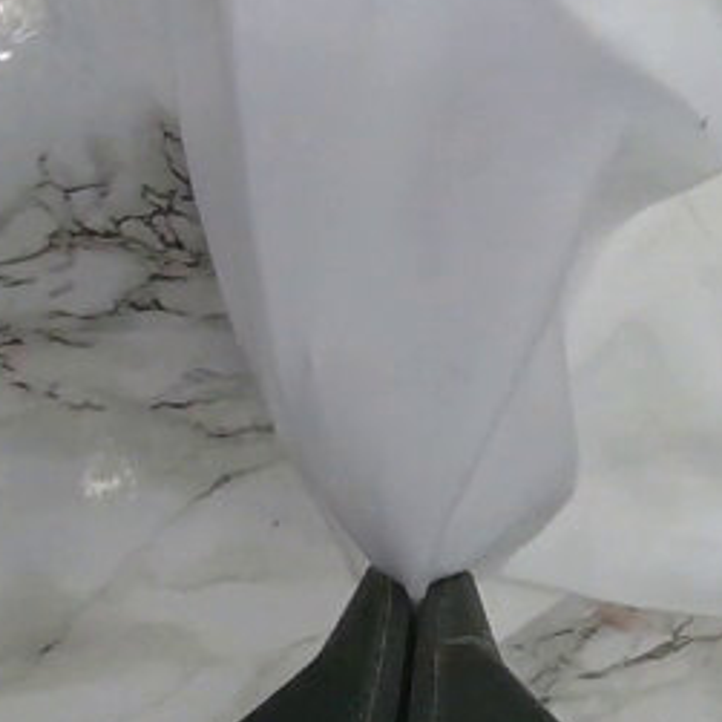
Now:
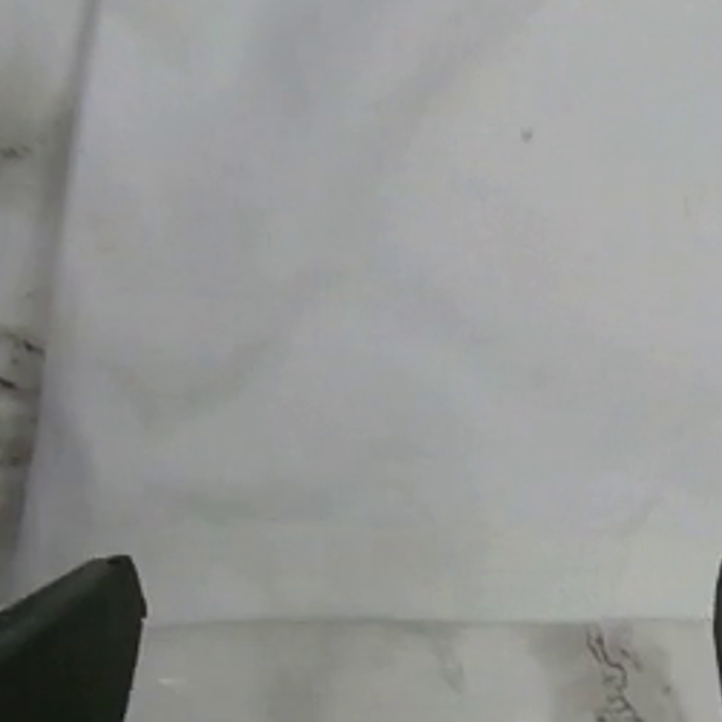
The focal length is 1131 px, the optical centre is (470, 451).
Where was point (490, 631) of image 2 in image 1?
out of view
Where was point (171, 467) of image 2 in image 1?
out of view
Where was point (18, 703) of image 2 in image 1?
on the gripper
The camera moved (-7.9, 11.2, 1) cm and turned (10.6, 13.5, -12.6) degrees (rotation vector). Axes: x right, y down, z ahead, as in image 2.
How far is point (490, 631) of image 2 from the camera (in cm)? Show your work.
Match in image 1: out of view, so can't triangulate
Estimated depth ≈ 27.3 cm
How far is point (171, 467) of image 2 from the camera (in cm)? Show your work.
Match in image 1: out of view, so can't triangulate
Estimated depth ≈ 22.4 cm
